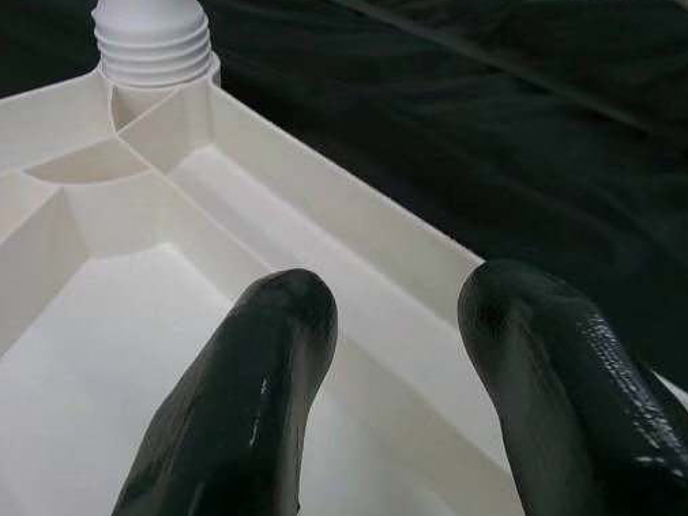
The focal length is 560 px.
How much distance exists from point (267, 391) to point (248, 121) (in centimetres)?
18.8

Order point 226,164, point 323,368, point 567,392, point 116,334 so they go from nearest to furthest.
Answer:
point 567,392
point 323,368
point 116,334
point 226,164

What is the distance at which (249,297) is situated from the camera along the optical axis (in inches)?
3.29

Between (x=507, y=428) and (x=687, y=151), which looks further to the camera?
(x=687, y=151)

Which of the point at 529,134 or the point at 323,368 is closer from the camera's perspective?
the point at 323,368

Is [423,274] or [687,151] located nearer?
[423,274]

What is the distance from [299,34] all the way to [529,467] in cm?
33.2

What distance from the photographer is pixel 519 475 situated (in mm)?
75

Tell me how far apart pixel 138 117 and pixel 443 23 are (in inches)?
10.00

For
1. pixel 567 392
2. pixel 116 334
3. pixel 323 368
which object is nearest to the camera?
pixel 567 392

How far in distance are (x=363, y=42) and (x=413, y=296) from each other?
216 mm

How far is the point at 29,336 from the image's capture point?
0.585 ft

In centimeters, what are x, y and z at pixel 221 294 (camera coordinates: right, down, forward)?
(-4.4, 1.3, 19.7)

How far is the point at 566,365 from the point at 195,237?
0.157m

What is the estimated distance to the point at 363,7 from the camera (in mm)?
401

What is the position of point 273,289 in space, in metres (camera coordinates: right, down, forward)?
(-0.011, 0.005, 0.085)

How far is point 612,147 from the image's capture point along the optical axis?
0.944ft

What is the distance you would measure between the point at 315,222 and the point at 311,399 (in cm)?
14.9

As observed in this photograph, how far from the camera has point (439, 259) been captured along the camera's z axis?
182mm

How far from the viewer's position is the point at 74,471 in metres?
0.147

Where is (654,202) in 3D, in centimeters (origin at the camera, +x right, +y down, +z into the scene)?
(14.6, -2.6, 25.5)

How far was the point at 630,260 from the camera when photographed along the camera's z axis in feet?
0.727

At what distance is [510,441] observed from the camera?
0.259 ft
